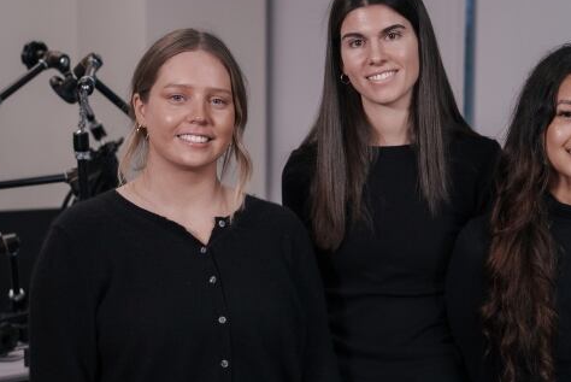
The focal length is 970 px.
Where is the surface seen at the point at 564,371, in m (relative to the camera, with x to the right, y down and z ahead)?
(0.47, 0.31, 1.62)

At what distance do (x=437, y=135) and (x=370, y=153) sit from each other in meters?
0.13

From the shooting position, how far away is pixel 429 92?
184 centimetres

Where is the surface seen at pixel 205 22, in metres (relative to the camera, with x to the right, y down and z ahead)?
(-0.31, -0.65, 3.81)

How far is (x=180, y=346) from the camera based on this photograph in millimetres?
1445

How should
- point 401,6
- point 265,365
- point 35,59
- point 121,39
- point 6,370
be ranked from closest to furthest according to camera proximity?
point 265,365, point 401,6, point 6,370, point 35,59, point 121,39

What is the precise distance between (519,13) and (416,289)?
1.68 meters

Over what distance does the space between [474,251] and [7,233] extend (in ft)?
5.72

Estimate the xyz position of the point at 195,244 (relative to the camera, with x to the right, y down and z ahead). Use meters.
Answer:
(-0.14, 0.08, 1.51)

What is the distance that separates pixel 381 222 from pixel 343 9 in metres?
0.42

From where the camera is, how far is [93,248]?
146cm

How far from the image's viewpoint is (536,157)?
67.4 inches

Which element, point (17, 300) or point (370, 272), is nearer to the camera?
point (370, 272)

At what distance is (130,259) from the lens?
1.47 m

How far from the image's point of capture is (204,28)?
12.4 feet

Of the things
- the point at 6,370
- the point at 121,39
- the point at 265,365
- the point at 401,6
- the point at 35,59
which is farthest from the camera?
the point at 121,39

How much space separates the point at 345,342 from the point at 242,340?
317 millimetres

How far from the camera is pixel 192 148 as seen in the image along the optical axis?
1533mm

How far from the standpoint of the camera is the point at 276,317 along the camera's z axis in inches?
60.0

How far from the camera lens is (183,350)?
4.75 feet

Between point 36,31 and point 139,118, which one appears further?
point 36,31

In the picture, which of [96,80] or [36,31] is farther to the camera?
[36,31]

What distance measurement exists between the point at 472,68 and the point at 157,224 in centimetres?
206
